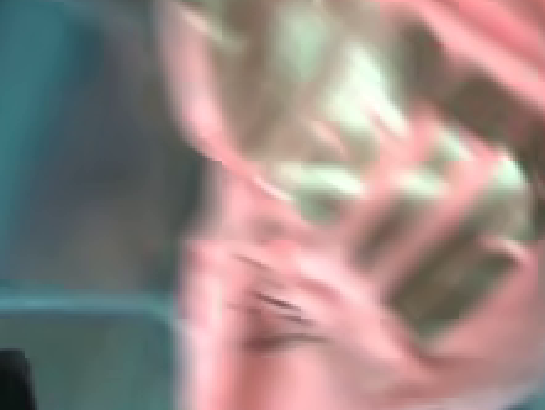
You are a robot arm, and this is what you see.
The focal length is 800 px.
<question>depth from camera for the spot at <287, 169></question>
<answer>205 mm</answer>
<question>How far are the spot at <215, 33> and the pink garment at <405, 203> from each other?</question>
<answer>67 mm</answer>
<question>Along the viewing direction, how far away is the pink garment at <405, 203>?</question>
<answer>199 mm</answer>
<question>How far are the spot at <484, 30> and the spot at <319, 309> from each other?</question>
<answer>82 mm</answer>
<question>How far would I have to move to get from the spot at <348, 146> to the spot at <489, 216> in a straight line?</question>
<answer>39 mm</answer>
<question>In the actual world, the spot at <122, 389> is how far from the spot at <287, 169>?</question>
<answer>155 mm</answer>
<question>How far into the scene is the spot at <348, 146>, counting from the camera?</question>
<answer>200 mm</answer>
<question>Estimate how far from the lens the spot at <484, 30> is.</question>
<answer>189 mm</answer>
